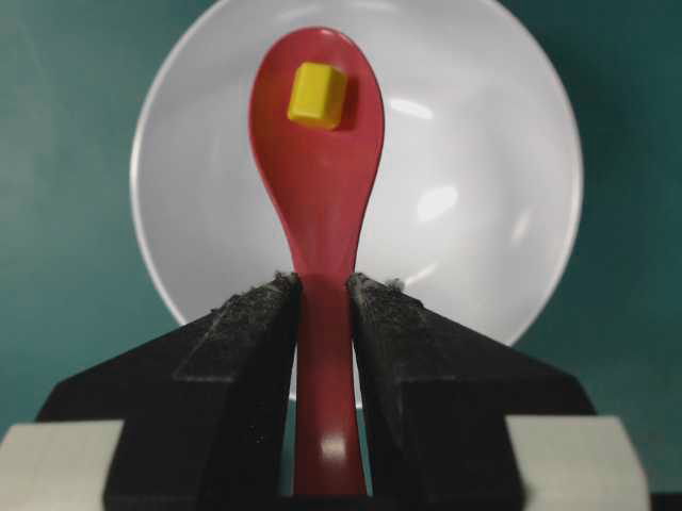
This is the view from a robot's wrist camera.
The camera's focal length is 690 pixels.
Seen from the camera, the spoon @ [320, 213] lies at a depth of 0.174m.
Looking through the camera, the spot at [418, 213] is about 0.300m away.
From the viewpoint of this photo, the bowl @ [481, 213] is 0.286m away.
